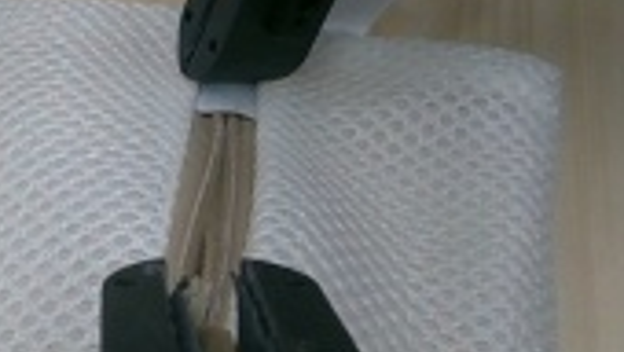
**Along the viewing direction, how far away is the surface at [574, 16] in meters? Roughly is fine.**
0.22m

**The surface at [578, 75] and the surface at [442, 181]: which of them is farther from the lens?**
the surface at [578, 75]

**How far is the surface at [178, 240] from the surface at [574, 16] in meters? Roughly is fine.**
0.12m

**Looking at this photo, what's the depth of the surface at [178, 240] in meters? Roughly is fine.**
0.16m

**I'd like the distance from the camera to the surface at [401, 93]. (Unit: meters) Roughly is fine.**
0.18m

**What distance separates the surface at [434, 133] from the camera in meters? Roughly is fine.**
0.18m

